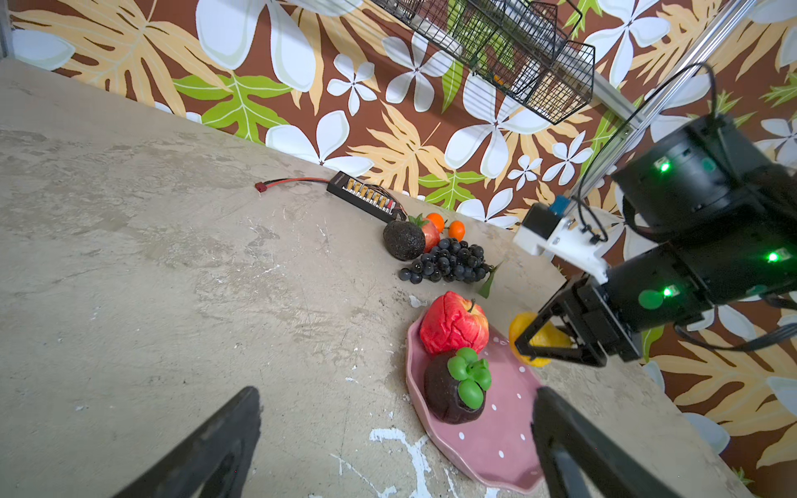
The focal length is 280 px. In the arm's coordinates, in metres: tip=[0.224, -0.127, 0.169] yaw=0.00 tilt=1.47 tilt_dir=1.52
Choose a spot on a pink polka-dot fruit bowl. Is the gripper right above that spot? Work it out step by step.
Pink polka-dot fruit bowl: at (488, 447)
Where the gripper would land: below the image
Gap right in the image ≈ 0.177 m
Gap up in the image ≈ 0.078 m
Image right, in the arm's axes = (cos(yaw), sin(yaw)) = (cos(0.00), sin(0.00)) = (1.000, 0.000)
Image up, in the arm's axes = (-sin(yaw), cos(yaw)) = (0.000, 1.000)
Move = gap right · image right + gap up · image up = 0.177 · (1.000, 0.000) + 0.078 · (0.000, 1.000) = (0.177, 0.078) m
Target = tip + move = (0.224, -0.127) + (0.177, 0.078) = (0.401, -0.049) m
Distance to move = √(0.177² + 0.078²) = 0.193 m
Lined up (within 0.02 m)? 0.193 ≥ 0.02, so no
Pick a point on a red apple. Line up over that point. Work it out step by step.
Red apple: at (455, 327)
Where the gripper would land: below the image
Gap right in the image ≈ 0.114 m
Gap up in the image ≈ 0.150 m
Image right, in the arm's axes = (cos(yaw), sin(yaw)) = (cos(0.00), sin(0.00)) = (1.000, 0.000)
Image up, in the arm's axes = (-sin(yaw), cos(yaw)) = (0.000, 1.000)
Move = gap right · image right + gap up · image up = 0.114 · (1.000, 0.000) + 0.150 · (0.000, 1.000) = (0.114, 0.150) m
Target = tip + move = (0.224, -0.127) + (0.114, 0.150) = (0.338, 0.023) m
Distance to move = √(0.114² + 0.150²) = 0.188 m
Lined up before moving (within 0.02 m)? 0.188 ≥ 0.02, so no
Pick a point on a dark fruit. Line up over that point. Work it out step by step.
Dark fruit: at (402, 235)
Where the gripper would land: below the image
Gap right in the image ≈ 0.065 m
Gap up in the image ≈ 0.314 m
Image right, in the arm's axes = (cos(yaw), sin(yaw)) = (cos(0.00), sin(0.00)) = (1.000, 0.000)
Image up, in the arm's axes = (-sin(yaw), cos(yaw)) = (0.000, 1.000)
Move = gap right · image right + gap up · image up = 0.065 · (1.000, 0.000) + 0.314 · (0.000, 1.000) = (0.065, 0.314) m
Target = tip + move = (0.224, -0.127) + (0.065, 0.314) = (0.289, 0.187) m
Distance to move = √(0.065² + 0.314²) = 0.321 m
Lined up before moving (within 0.02 m)? 0.321 ≥ 0.02, so no
